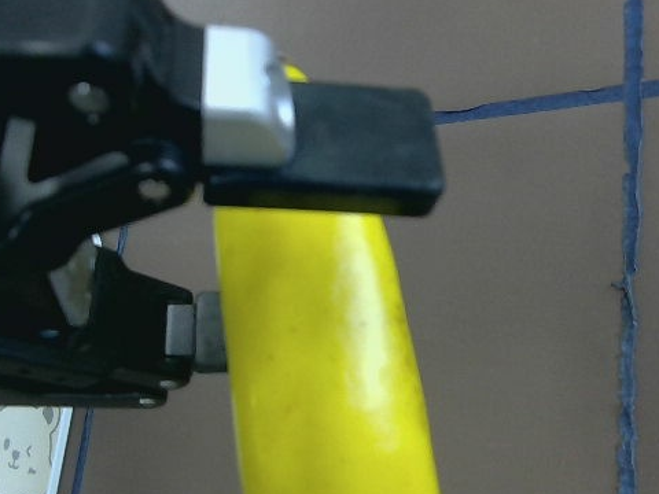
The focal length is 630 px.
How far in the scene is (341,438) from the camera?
4.90 inches

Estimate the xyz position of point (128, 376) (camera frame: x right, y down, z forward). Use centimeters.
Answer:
(-5.9, 3.8, 18.3)

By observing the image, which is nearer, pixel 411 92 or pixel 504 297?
pixel 411 92

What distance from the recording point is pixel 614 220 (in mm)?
351

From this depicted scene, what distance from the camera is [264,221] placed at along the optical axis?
14.3 centimetres

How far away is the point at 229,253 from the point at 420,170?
0.06m

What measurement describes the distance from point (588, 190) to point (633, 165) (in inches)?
1.01

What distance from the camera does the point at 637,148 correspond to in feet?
1.16

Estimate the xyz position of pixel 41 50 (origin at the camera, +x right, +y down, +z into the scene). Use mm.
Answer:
(-37, -26, 80)

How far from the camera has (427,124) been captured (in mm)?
114

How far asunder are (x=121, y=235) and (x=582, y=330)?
15.15 inches

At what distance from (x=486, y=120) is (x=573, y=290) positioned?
0.12 metres

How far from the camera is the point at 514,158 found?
1.272 feet

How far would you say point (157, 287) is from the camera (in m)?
0.19

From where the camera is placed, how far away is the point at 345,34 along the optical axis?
47.7 centimetres

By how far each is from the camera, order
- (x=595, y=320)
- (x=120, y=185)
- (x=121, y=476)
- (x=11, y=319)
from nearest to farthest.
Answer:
1. (x=120, y=185)
2. (x=11, y=319)
3. (x=595, y=320)
4. (x=121, y=476)

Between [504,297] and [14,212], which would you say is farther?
[504,297]

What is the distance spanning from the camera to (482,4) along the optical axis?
0.42 meters

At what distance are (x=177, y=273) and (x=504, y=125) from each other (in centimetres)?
27.3

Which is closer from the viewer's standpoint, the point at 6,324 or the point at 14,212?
the point at 14,212

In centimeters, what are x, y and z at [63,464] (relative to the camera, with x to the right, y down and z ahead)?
(-22.2, 18.2, 51.9)

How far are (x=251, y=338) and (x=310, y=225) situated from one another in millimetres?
28

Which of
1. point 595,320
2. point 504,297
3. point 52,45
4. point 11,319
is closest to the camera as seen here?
point 52,45
